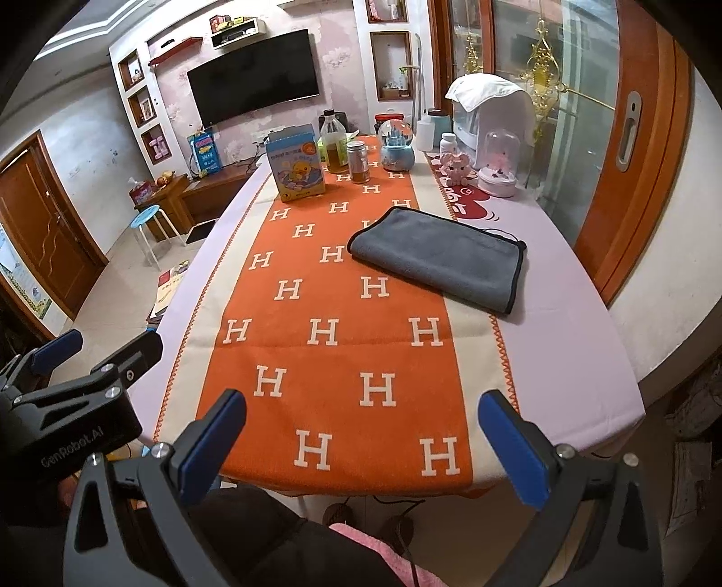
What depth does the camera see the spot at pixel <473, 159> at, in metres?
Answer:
I'd estimate 0.673 metres.
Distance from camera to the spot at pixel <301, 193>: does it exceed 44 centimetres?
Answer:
yes
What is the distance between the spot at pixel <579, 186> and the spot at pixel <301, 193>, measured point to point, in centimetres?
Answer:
Around 77.7 centimetres.
